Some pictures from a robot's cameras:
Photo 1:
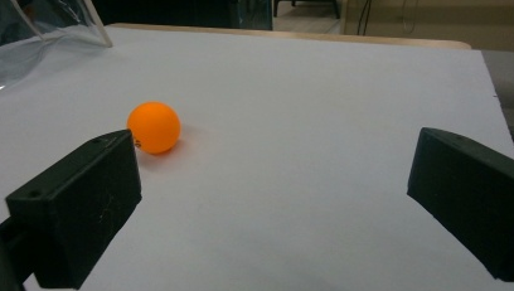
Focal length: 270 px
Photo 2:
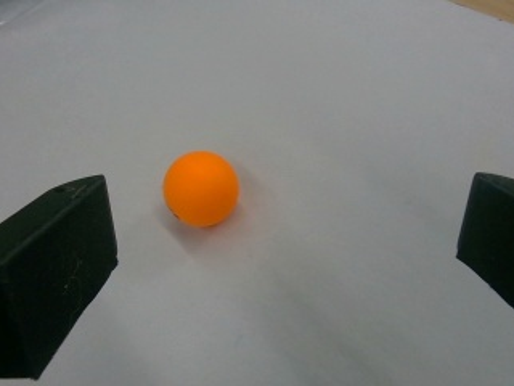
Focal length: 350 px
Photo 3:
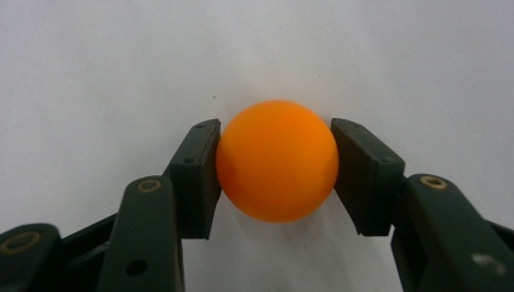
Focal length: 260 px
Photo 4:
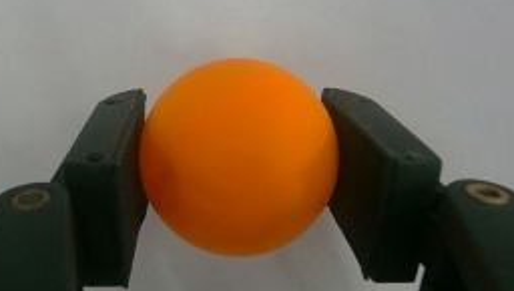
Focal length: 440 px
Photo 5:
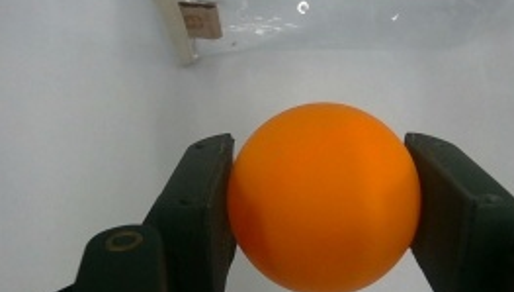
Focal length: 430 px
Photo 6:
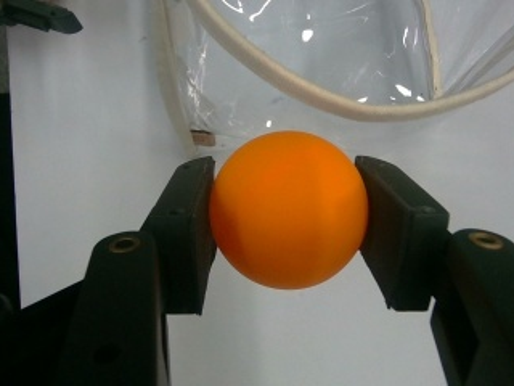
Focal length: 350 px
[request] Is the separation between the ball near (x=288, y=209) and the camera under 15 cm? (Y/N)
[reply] Y
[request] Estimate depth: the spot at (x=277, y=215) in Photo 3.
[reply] about 8 cm
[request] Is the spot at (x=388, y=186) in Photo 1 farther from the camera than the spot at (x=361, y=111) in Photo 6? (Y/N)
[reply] Y
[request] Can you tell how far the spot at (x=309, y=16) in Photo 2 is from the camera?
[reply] about 31 cm
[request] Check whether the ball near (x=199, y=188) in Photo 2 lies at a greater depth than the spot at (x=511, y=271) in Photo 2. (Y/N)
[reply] Y
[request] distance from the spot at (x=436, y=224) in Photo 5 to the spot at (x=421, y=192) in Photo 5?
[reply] about 1 cm
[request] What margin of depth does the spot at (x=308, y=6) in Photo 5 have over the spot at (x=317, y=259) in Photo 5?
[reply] about 18 cm
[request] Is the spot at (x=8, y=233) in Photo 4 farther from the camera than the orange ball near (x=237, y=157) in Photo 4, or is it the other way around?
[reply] the orange ball near (x=237, y=157) in Photo 4
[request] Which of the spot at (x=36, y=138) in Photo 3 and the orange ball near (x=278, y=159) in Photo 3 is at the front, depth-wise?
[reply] the orange ball near (x=278, y=159) in Photo 3
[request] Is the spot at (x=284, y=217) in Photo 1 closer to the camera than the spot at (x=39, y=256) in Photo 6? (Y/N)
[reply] Y
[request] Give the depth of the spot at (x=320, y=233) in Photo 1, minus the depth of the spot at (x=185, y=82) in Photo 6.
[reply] -18 cm
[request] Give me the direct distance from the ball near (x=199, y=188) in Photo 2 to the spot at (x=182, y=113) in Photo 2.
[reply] about 10 cm
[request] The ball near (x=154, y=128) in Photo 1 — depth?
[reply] about 20 cm
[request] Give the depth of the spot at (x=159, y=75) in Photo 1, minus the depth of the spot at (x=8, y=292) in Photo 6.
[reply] -7 cm
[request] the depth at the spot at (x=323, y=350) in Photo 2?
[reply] about 16 cm
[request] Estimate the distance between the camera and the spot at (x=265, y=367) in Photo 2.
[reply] about 15 cm
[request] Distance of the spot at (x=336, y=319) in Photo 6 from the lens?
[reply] about 30 cm
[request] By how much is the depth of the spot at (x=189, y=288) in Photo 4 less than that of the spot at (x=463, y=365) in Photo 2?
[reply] 2 cm
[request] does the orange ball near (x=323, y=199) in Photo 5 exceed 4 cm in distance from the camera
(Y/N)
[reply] Y
